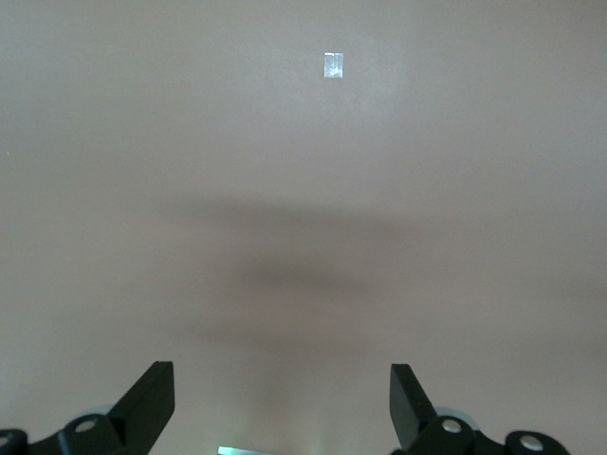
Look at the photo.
**Say which is more distant from the camera: the surface at <429, 345> or the surface at <422, 107>.**
The surface at <429, 345>

**depth from camera for the surface at <414, 221>**
526 millimeters

**Judge whether the surface at <94, 81> lies more than 300 millimeters away from the camera. Answer yes or no.**
Yes

**Distance from the surface at <45, 117> to the surface at <429, 345>?**
656 millimeters

**Let me know the depth of the surface at <45, 117>.**
508 millimeters

